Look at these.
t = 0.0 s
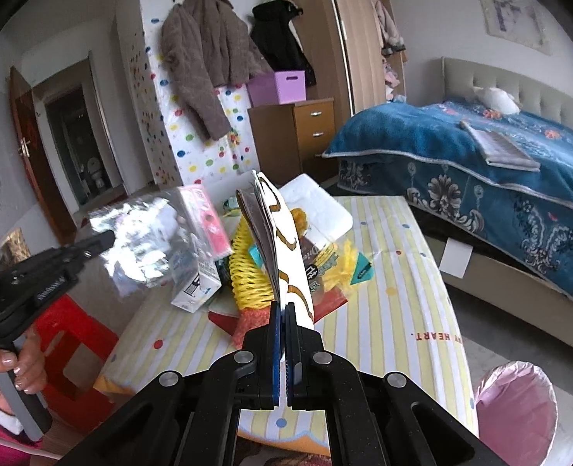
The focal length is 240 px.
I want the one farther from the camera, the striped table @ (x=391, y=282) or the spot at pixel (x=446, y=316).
the striped table @ (x=391, y=282)
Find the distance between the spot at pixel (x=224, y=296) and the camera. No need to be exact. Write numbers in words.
thirty centimetres
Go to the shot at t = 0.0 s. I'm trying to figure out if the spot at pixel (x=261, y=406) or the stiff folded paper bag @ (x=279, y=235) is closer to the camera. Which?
the spot at pixel (x=261, y=406)
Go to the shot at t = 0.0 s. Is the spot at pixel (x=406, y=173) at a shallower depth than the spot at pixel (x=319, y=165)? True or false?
true
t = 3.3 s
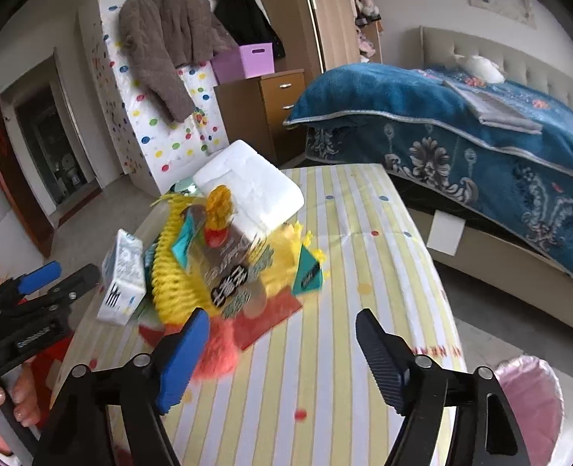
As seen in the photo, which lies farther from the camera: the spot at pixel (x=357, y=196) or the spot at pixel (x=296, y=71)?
the spot at pixel (x=296, y=71)
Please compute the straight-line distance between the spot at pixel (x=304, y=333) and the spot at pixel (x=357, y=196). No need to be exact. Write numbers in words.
twenty-two centimetres
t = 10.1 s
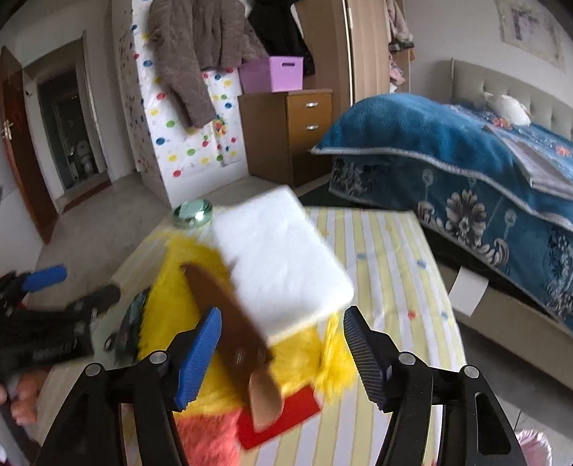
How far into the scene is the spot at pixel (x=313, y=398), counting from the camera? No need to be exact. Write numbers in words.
fourteen centimetres
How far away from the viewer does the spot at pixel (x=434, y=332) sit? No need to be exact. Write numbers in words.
eighteen centimetres
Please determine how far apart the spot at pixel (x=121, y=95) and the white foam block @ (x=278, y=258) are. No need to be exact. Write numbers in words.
two hundred one centimetres
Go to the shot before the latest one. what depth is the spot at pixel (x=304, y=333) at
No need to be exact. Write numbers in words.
nineteen centimetres
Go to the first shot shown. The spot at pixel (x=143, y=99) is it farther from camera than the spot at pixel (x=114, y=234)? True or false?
true
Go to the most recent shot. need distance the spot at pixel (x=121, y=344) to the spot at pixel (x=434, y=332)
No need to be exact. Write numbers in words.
thirty centimetres
